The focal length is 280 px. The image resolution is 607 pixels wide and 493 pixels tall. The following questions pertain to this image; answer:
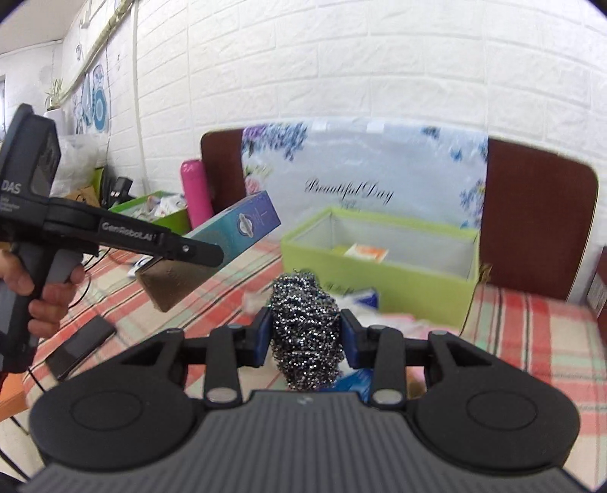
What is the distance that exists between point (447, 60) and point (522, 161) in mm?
195

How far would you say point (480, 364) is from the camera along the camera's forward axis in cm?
6.8

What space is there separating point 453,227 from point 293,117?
0.363m

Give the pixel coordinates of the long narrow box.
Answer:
(244, 226)

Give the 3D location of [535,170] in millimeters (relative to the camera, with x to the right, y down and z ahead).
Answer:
(351, -113, 308)

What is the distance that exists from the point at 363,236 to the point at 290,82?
0.335 m

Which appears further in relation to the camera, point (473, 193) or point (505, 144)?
point (473, 193)

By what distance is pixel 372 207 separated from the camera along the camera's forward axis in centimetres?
48.3

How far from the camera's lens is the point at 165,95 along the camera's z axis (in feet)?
2.284

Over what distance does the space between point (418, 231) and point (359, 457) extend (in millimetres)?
449

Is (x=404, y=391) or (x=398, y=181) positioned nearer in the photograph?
(x=404, y=391)

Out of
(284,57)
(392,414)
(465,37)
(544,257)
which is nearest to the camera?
(392,414)

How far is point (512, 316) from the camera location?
0.323 m

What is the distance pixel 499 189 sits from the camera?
1.159ft

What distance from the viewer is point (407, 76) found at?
0.380m

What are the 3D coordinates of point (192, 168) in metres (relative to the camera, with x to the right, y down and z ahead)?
(-0.264, -0.182, 0.620)

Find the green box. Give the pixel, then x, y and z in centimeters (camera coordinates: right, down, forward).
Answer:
[379, 281], at (9.6, 4.5, 34.4)

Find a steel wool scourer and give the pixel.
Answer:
(306, 330)

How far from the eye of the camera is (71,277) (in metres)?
0.144

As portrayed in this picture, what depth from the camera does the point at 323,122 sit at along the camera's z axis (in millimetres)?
478
